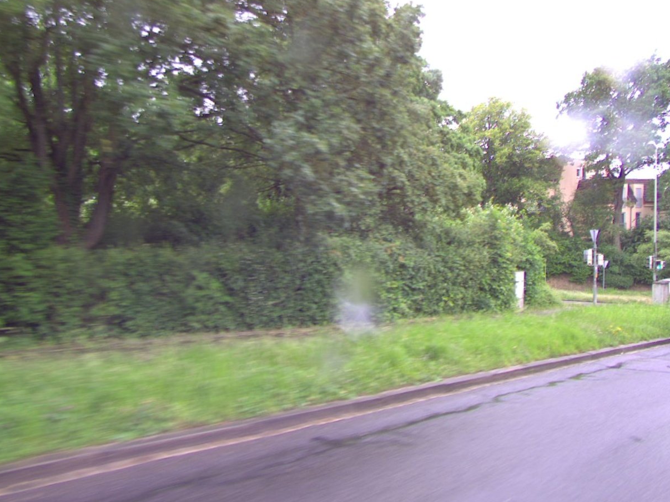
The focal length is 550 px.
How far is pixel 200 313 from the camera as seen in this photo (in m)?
10.2

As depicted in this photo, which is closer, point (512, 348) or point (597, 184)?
point (512, 348)

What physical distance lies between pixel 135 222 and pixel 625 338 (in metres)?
11.7

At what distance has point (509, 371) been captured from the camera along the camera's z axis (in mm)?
8711

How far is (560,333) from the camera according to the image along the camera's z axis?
35.9 feet

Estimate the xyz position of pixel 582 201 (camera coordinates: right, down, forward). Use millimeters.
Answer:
(26223, -5057, 61910)

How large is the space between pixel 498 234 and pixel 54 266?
15.5 metres

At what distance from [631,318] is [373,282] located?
653 centimetres

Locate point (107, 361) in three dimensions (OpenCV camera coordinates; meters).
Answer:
(-2.56, 1.20, 5.95)

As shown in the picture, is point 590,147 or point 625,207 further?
point 625,207

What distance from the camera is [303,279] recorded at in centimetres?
1246

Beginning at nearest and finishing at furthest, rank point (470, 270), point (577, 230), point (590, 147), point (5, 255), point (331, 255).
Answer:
point (5, 255) → point (331, 255) → point (470, 270) → point (590, 147) → point (577, 230)

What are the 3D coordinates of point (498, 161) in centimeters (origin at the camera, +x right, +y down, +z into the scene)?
(1638, -868, 5822)

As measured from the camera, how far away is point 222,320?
34.0 ft

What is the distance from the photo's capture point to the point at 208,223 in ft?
54.6

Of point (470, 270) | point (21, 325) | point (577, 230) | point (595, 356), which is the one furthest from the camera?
point (577, 230)

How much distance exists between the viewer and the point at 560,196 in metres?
57.3

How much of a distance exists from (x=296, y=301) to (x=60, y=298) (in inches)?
208

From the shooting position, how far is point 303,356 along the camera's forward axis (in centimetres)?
735

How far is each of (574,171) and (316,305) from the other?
207 ft

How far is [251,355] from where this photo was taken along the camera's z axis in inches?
272

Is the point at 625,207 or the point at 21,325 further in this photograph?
the point at 625,207

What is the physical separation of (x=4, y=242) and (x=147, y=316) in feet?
8.60
